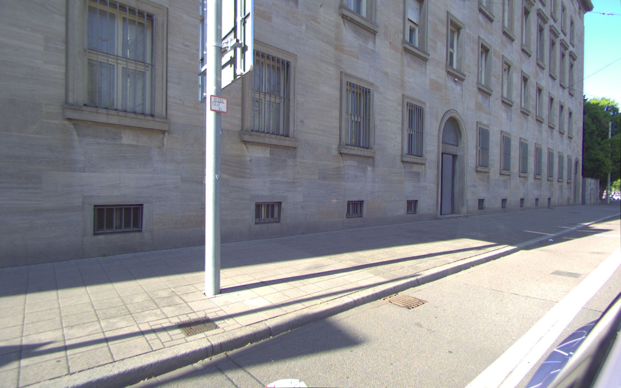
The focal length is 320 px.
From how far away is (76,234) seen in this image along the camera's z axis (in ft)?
18.4

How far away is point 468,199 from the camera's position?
15.4 meters

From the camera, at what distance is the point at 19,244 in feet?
16.8

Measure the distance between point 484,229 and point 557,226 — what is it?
4.36m

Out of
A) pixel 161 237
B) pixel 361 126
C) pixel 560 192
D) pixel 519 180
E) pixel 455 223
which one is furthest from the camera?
pixel 560 192

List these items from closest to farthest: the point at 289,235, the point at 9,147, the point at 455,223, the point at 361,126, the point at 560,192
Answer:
1. the point at 9,147
2. the point at 289,235
3. the point at 361,126
4. the point at 455,223
5. the point at 560,192

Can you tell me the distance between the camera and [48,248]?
5.33 metres

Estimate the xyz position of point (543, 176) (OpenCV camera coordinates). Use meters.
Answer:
(17.23, -1.00, 23.35)

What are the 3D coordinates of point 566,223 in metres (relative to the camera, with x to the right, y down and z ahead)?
(11.28, 1.39, 13.91)

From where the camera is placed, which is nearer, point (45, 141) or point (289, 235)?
point (45, 141)

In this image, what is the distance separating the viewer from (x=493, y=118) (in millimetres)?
17511

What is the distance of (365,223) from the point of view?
10.6 m

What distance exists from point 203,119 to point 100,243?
3102mm

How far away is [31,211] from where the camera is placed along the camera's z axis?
521cm

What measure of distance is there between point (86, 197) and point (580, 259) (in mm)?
10155

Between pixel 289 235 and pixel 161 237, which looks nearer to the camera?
pixel 161 237

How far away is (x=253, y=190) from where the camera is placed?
7.86m

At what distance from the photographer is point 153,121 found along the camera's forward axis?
628 centimetres

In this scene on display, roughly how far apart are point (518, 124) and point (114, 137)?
22.3 meters

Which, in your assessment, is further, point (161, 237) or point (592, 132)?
point (592, 132)

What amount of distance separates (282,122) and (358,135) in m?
3.24

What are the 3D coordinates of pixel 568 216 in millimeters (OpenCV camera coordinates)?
(14141, 1356, 17301)

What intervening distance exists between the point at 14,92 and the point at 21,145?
80cm
